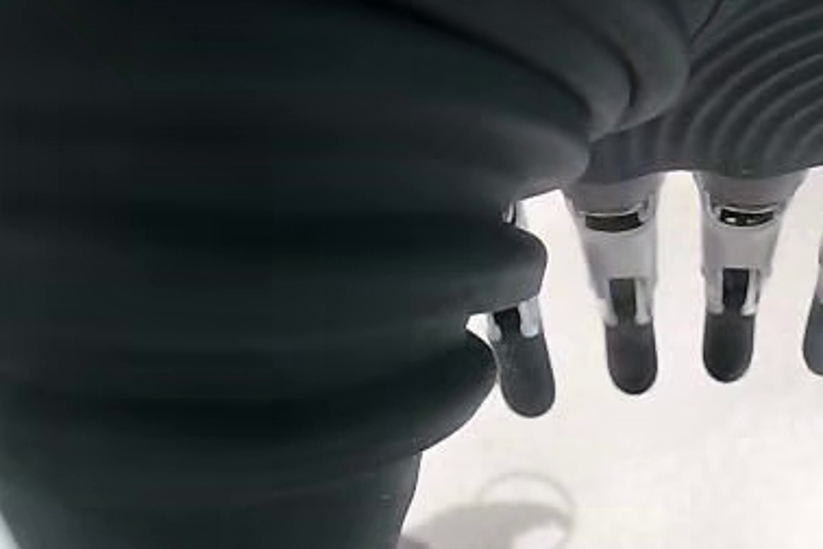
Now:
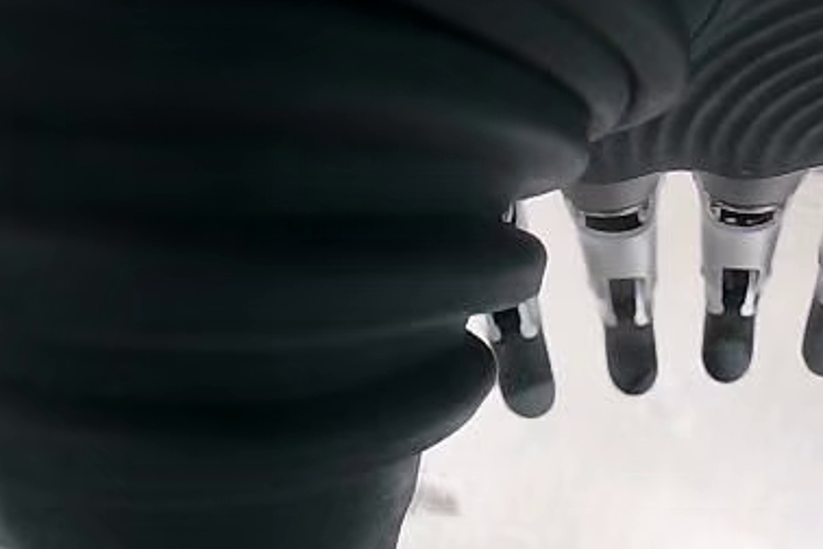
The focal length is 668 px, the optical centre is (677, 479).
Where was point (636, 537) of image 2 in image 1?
[799, 534]
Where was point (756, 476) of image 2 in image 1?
out of view
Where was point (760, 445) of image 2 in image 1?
out of view
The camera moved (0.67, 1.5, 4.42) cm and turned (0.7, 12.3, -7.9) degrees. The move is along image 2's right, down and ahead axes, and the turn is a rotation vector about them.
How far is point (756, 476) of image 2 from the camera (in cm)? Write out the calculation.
Same point in image 1: out of view, so can't triangulate
Depth by eye ≈ 60.5 cm
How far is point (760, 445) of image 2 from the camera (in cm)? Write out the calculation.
Same point in image 1: out of view, so can't triangulate
Depth by eye ≈ 61.0 cm
